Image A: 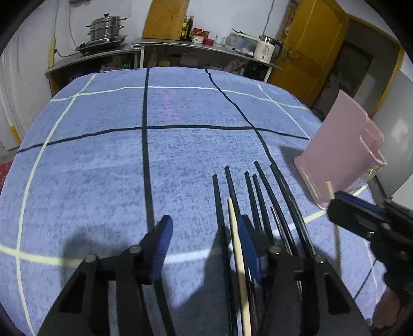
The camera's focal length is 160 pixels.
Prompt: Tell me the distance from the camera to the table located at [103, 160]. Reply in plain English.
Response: 5.9 inches, roughly.

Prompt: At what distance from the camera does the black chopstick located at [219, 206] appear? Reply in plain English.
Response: The camera is 6.0 inches from the black chopstick located at [219, 206].

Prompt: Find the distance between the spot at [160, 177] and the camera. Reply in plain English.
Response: I'd estimate 6.1 inches.

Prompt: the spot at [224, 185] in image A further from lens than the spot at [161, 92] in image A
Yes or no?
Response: No.

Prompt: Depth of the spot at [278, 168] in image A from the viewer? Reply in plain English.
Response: Approximately 8.0 inches.

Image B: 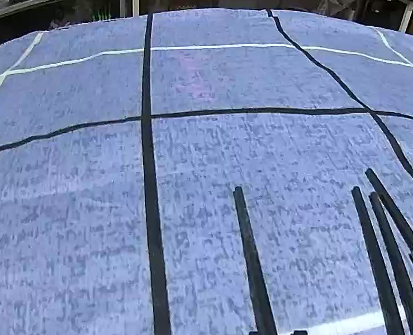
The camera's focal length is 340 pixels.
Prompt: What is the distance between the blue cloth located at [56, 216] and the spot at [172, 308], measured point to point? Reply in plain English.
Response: Best guess: 3.2 inches.

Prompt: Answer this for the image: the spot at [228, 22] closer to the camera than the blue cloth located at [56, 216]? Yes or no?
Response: No.

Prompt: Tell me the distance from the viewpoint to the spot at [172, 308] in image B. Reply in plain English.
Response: The camera is 5.1 inches from the spot at [172, 308] in image B.

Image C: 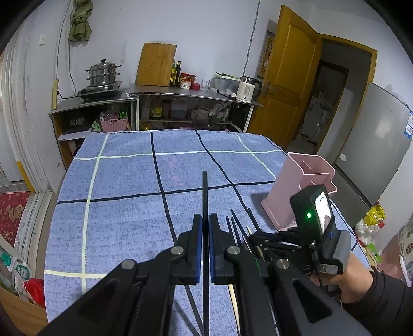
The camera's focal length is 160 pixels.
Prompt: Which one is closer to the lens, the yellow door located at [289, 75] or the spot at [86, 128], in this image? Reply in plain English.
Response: The spot at [86, 128] is the nearer one.

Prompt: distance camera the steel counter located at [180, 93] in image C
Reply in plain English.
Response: Close to 43.1 inches.

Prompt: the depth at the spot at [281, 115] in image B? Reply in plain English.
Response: Maybe 9.4 inches.

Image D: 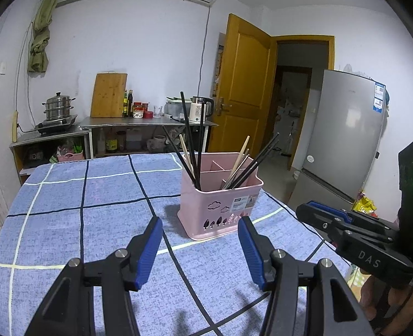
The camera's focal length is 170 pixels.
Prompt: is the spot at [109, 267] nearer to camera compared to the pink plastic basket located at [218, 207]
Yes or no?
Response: Yes.

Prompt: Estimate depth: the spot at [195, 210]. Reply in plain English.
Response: 11.2 inches from the camera.

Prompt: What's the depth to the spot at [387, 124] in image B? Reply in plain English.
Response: Roughly 9.4 inches.

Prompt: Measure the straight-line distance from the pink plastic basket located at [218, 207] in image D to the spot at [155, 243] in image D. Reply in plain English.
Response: They're about 7.9 inches apart.

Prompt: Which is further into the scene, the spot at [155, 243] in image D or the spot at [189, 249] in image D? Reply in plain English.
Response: I'd go with the spot at [189, 249] in image D.

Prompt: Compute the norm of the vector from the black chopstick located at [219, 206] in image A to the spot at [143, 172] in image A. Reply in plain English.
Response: 3.3 inches

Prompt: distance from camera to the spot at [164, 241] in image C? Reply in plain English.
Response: Close to 9.7 inches.

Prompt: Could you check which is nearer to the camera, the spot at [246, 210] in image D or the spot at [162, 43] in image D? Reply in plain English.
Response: Closer: the spot at [246, 210] in image D

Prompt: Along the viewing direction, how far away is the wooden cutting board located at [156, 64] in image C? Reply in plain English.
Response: Maybe 45.1 inches.

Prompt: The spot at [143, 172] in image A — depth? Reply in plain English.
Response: Roughly 6.1 inches.

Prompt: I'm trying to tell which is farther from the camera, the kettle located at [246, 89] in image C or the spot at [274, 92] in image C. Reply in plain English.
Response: I'd go with the spot at [274, 92] in image C.

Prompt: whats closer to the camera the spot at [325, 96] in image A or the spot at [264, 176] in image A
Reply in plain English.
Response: The spot at [264, 176] in image A, by the look of it.

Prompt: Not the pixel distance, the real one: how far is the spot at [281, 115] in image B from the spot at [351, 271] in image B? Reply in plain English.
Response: About 5.1 inches, straight-line.

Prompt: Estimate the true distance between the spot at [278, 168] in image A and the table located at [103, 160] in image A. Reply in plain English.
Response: About 8.7 inches.

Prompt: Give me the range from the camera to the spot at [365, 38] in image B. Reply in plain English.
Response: About 17.3 inches.

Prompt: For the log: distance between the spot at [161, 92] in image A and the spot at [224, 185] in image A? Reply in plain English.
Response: approx 8.8 inches

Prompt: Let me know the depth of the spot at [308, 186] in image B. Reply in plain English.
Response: I'd estimate 7.2 inches.

